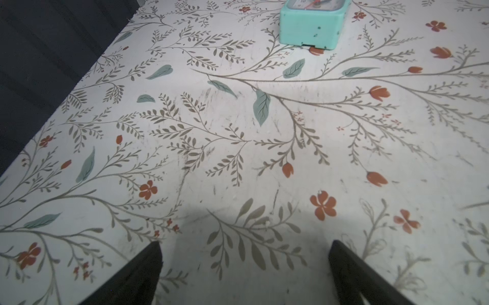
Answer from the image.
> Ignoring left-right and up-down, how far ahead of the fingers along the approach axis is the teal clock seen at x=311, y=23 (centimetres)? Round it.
13
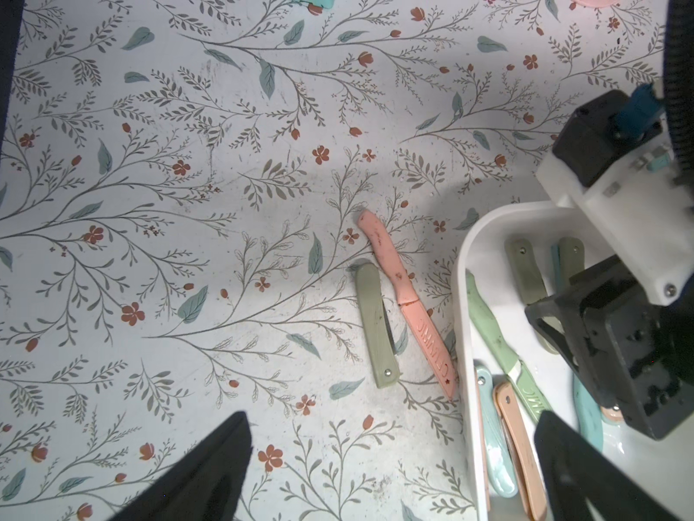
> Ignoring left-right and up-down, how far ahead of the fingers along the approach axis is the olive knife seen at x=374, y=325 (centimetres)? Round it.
13
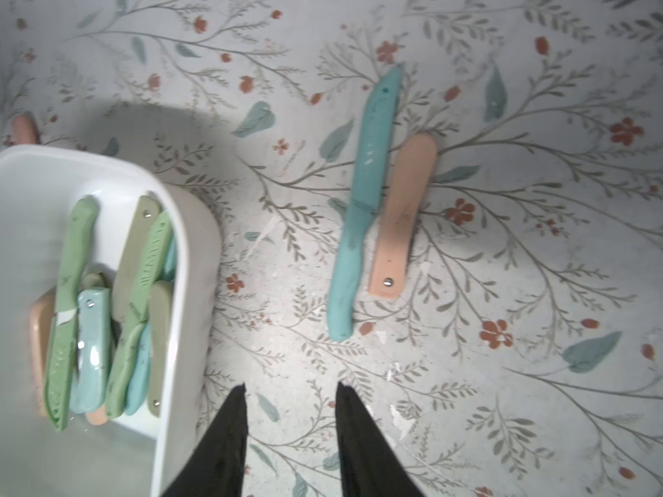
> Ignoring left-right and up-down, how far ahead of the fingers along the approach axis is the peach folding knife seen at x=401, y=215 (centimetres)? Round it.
10
